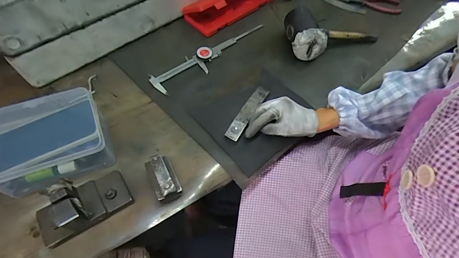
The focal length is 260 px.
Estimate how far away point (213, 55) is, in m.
0.586
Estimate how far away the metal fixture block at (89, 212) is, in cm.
38.2
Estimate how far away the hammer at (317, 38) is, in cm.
62.8
